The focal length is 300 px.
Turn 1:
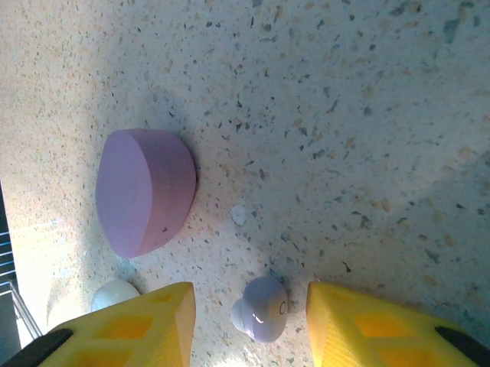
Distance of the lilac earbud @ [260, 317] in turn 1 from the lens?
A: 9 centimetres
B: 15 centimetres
A
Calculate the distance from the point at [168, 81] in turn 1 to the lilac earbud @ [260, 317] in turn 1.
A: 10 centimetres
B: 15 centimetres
A
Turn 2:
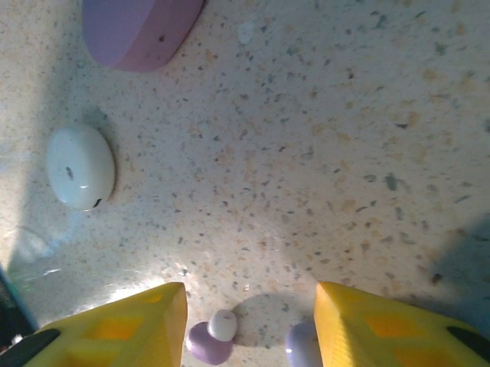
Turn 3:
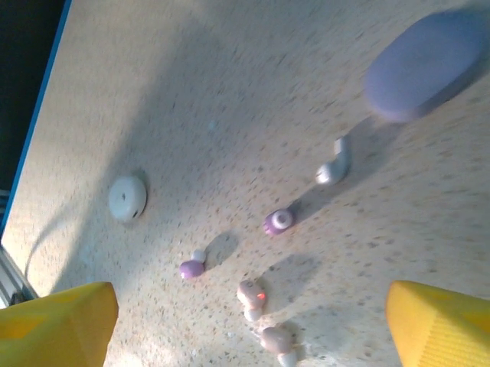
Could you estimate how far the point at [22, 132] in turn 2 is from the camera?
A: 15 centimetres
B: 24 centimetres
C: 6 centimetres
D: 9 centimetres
B
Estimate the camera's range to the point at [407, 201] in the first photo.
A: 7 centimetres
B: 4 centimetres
A
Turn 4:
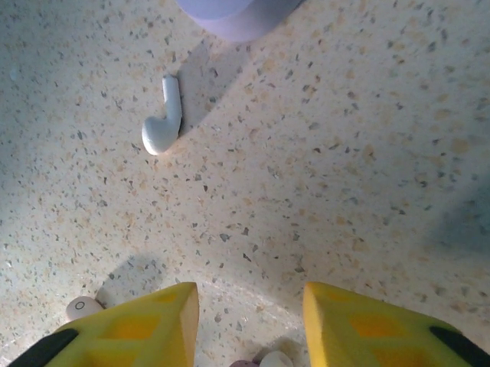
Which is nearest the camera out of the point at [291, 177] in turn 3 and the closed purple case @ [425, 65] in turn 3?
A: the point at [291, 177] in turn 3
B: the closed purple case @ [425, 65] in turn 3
B
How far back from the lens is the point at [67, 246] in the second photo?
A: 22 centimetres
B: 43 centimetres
A
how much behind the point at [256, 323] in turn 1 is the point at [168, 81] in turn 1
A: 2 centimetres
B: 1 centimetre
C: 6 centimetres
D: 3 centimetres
D
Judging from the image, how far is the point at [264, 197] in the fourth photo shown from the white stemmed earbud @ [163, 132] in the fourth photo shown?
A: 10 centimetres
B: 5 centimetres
B
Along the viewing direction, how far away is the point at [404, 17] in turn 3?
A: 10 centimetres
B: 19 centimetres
B
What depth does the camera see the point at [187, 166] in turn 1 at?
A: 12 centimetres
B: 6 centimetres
A
